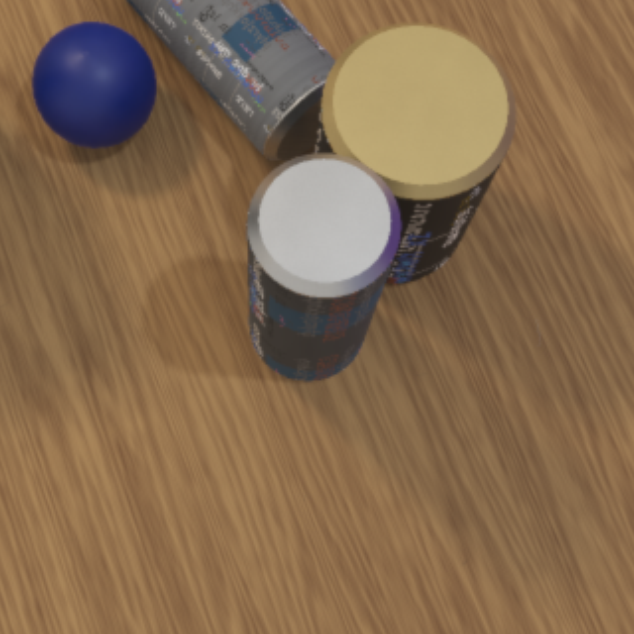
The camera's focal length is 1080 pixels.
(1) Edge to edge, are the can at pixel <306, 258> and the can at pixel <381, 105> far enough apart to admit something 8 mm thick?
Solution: No
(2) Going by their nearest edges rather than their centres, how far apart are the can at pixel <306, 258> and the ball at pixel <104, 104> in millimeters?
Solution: Approximately 90 mm
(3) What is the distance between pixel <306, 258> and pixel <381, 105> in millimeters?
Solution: Approximately 79 mm
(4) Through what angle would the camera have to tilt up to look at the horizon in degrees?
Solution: Approximately 73 degrees
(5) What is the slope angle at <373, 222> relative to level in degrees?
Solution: Approximately 0 degrees
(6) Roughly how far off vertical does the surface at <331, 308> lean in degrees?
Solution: Approximately 0 degrees
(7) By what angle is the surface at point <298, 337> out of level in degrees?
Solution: Approximately 90 degrees
